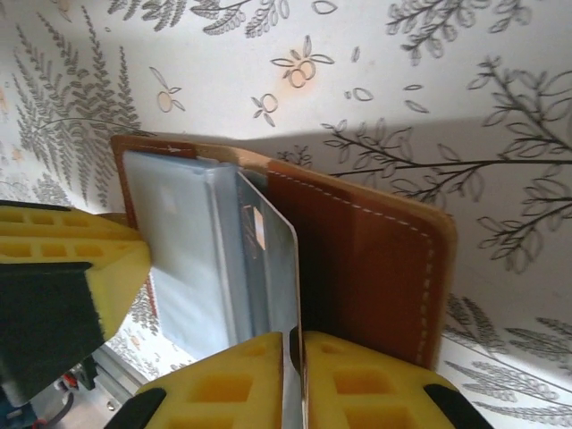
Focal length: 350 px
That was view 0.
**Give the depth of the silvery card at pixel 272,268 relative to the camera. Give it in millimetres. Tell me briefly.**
About 115 mm from the camera.

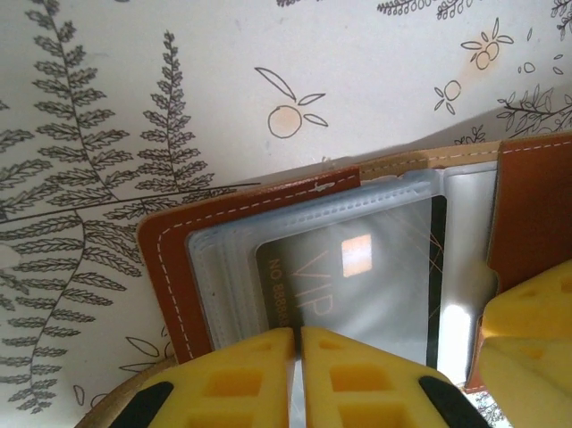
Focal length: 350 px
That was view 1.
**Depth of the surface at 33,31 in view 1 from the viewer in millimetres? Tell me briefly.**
About 61 mm from the camera.

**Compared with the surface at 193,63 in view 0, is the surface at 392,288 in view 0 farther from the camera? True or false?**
false

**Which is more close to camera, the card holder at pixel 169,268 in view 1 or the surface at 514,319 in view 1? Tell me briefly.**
The card holder at pixel 169,268 in view 1, it seems.

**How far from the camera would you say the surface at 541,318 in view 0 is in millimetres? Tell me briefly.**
Roughly 82 mm from the viewpoint.

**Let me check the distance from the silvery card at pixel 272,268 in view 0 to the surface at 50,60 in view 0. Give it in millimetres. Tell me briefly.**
roughly 165 mm

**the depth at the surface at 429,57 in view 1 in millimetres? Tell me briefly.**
93 mm from the camera.

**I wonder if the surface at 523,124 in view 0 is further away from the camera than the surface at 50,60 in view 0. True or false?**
false

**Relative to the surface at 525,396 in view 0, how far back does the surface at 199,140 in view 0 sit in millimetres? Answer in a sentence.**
The gap is 40 mm.

